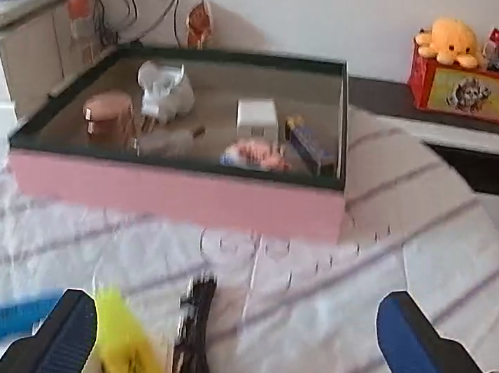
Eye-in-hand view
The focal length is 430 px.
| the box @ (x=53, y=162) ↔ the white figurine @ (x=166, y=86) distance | 16.8 cm. |
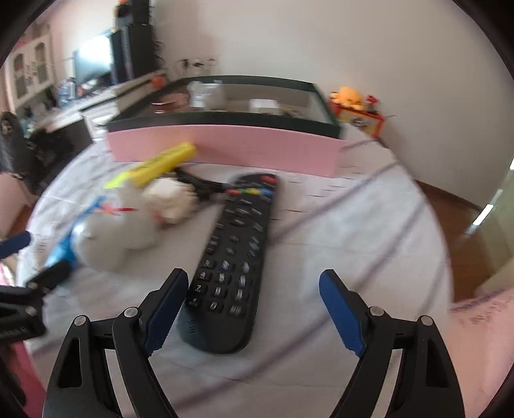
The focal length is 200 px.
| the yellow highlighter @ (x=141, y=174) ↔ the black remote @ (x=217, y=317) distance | 15.1 cm. |
